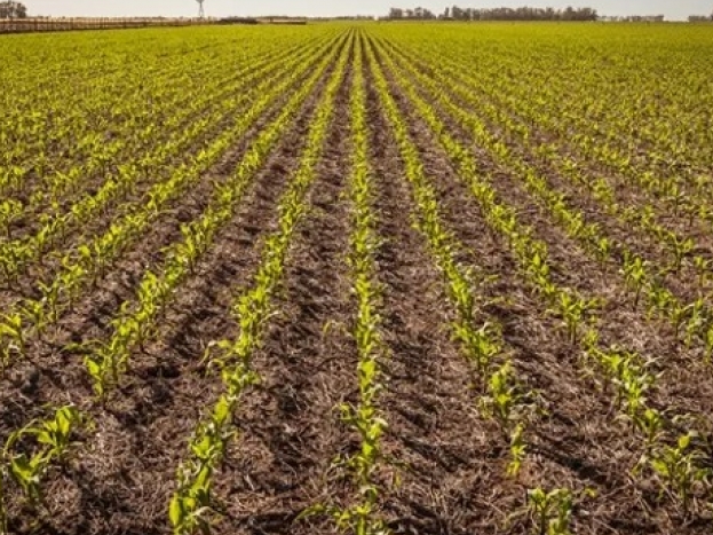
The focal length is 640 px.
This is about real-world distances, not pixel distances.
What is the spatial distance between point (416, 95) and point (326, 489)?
69.1ft

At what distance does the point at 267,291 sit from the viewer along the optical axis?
280 inches

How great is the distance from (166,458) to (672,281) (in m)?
6.39

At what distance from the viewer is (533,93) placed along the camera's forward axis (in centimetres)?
2454

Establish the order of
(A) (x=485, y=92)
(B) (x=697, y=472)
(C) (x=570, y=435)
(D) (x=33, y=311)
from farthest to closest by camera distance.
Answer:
(A) (x=485, y=92)
(D) (x=33, y=311)
(C) (x=570, y=435)
(B) (x=697, y=472)

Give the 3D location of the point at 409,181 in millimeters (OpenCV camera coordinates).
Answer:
(1031, -1680, 12478)

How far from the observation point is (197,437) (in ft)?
15.6

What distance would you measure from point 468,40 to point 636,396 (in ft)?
204

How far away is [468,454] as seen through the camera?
4808 millimetres

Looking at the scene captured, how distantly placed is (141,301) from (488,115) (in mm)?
15399

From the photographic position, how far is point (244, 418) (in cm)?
521

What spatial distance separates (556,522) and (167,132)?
50.6 feet

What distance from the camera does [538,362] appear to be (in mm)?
6064

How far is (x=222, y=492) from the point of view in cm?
443

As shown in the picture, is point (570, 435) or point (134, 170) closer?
point (570, 435)

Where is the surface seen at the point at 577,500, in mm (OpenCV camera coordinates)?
(1507, 1585, 4333)

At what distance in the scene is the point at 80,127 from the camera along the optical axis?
16879mm

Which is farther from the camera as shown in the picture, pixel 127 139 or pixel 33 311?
pixel 127 139

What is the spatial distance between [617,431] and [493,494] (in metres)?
1.31

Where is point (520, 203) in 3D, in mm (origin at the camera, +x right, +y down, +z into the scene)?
(2863, -1121, 11121)

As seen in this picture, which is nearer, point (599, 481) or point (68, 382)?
point (599, 481)

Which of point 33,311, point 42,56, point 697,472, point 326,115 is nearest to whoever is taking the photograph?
point 697,472

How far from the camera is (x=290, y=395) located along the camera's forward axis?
555 cm
